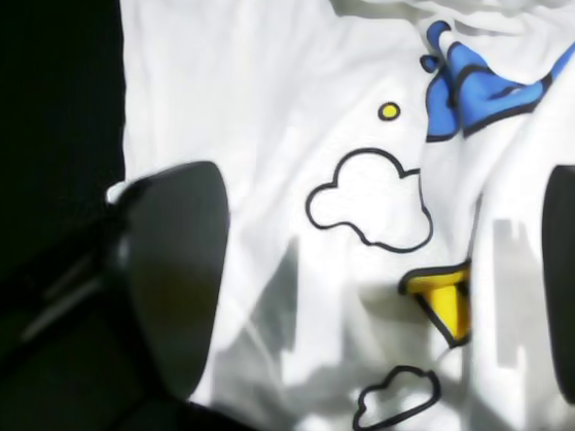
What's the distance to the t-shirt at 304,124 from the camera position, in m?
approximately 0.269 meters
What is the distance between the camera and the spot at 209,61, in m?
approximately 0.322 meters
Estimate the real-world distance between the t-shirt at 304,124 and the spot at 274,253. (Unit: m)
approximately 0.066 meters
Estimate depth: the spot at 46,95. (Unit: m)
approximately 0.366 meters
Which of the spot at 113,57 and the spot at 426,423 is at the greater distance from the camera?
the spot at 113,57
